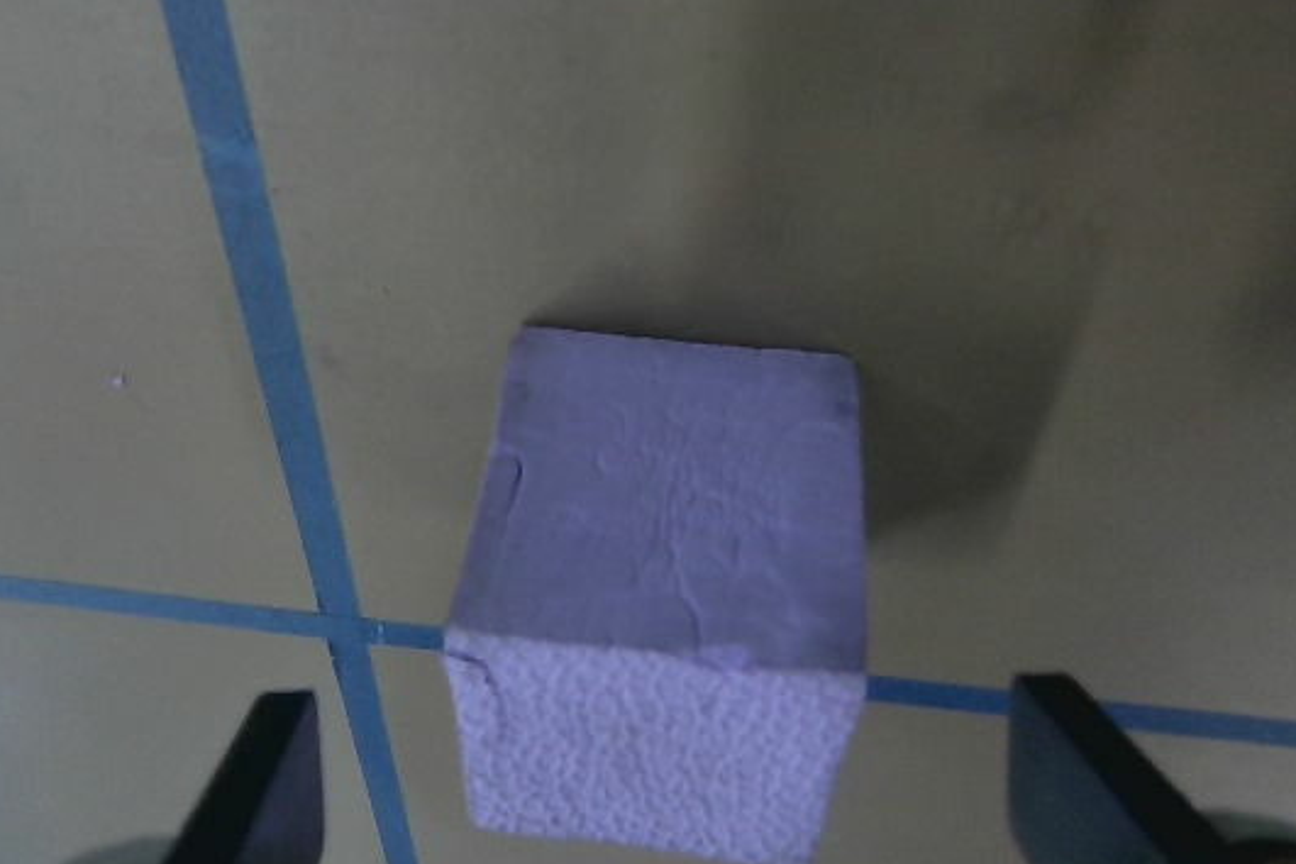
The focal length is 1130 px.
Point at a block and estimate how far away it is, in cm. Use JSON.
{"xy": [669, 608], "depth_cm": 15.2}
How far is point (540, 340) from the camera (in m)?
0.193
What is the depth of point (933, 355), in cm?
18.8
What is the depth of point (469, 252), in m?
0.188
